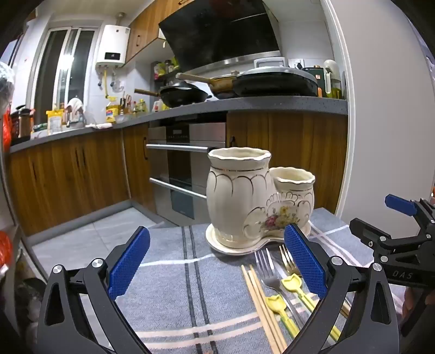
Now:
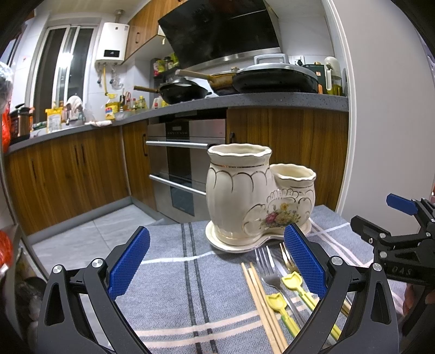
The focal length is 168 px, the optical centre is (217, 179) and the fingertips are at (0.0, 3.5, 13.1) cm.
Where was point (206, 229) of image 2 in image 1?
[206, 232]
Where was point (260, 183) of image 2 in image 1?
[259, 187]
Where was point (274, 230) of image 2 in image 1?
[274, 233]
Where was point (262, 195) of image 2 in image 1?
[262, 199]
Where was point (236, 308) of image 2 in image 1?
[236, 310]
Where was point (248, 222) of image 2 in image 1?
[248, 225]
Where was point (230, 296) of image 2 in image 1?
[230, 299]
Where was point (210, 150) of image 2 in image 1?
[211, 153]
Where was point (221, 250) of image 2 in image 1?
[221, 252]
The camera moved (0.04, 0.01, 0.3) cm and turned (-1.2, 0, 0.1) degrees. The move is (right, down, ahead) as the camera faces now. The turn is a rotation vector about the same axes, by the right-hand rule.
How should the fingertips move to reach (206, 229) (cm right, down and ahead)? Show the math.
In image 1: (206, 232)
Lens distortion: small
Without the rotation = (206, 232) rotated by (1.2, 0, -0.1) degrees = (206, 228)
Shift in y = 228 − 229 = -1 px, too small to triangulate
Estimated depth ≈ 26.4 cm
Right of the camera ≈ -1.8 cm
Down from the camera ≈ 8.0 cm
Offset = (right, down, depth) − fingertips = (-1.8, 8.0, 26.4) − (0.0, 3.5, 13.1) = (-1.8, 4.5, 13.3) cm
Would closing now pinch that exact spot? no
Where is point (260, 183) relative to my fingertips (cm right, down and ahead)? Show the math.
In image 1: (259, 187)
Lens distortion: small
Without the rotation = (259, 187) rotated by (1.2, 0, -0.1) degrees = (259, 183)
Shift in x = 259 − 260 = -1 px, too small to triangulate
Estimated depth ≈ 19.5 cm
Right of the camera = (x − centre x) × depth ÷ focal length = (260 − 217) × 19.5 ÷ 168 = 5.0 cm
Down from the camera = (y − centre y) × depth ÷ focal length = (183 − 179) × 19.5 ÷ 168 = 0.5 cm
Offset = (right, down, depth) − fingertips = (5.0, 0.5, 19.5) − (0.0, 3.5, 13.1) = (5.0, -3.0, 6.4) cm
Would closing now pinch that exact spot? no
